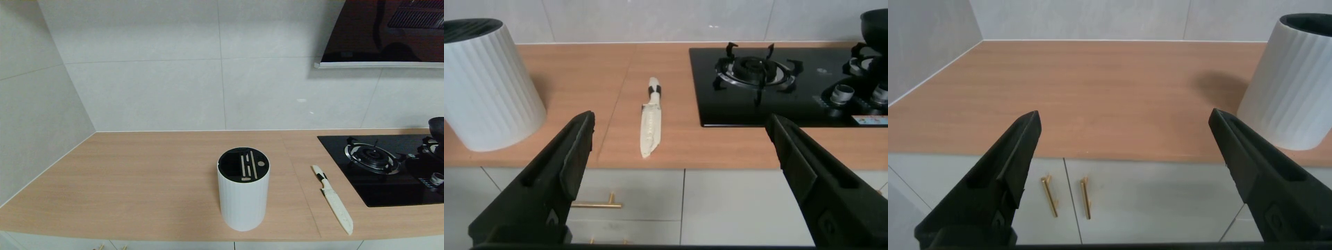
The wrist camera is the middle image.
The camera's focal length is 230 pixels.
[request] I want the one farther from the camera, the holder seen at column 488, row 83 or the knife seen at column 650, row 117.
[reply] knife
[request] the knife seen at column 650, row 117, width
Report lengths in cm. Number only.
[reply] 4
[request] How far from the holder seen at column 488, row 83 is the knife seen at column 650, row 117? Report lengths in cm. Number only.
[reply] 28
